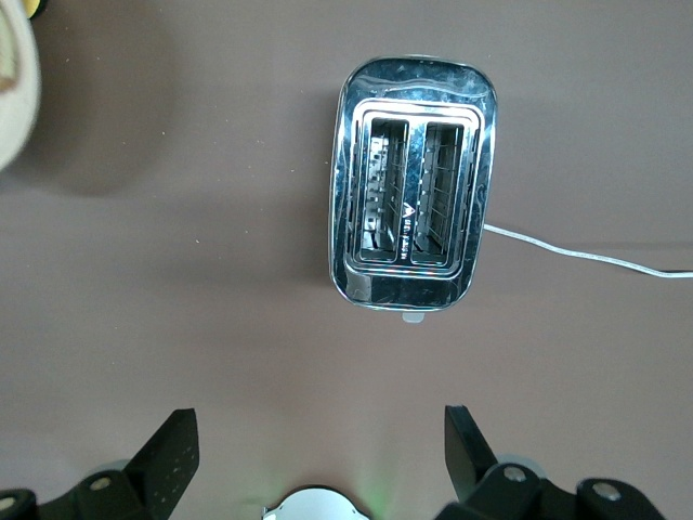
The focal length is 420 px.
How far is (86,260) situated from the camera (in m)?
0.611

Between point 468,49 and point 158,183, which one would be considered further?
point 158,183

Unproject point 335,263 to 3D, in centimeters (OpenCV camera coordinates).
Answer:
(-1.4, 0.2, 43.2)

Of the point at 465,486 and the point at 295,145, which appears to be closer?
the point at 465,486

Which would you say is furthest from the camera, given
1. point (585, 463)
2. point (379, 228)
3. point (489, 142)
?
point (585, 463)

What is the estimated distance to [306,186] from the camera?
0.584 m

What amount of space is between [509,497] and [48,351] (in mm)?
758

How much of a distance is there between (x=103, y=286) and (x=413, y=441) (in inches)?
21.38

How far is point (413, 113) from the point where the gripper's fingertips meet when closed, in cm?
30.7

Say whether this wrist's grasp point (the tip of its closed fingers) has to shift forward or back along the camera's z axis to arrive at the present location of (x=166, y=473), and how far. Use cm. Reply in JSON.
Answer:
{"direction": "back", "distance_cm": 3.9}

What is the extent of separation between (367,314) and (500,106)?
34.4 cm

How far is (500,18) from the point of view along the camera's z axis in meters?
0.528

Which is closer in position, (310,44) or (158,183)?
(310,44)

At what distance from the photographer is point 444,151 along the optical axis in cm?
46.5

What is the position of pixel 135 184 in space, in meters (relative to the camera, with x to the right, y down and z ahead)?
(-0.298, -0.108, 0.583)

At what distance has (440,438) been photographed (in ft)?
2.249

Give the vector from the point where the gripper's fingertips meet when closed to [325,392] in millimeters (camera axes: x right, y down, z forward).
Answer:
(-27, 149, 502)

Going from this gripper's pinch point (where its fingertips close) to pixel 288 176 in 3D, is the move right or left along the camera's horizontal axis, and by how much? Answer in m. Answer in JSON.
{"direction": "left", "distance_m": 0.073}

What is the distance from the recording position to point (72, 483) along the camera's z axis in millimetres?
714

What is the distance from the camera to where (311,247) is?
606mm

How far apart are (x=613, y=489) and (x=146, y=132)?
2.037 ft

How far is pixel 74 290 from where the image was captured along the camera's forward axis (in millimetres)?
624

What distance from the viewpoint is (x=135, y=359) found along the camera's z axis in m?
0.653

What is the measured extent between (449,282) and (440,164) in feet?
0.481

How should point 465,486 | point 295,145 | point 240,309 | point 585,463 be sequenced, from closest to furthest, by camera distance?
point 465,486, point 295,145, point 240,309, point 585,463

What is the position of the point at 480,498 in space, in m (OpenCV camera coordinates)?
(0.030, 0.054, 0.095)

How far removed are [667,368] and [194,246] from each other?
2.460 feet
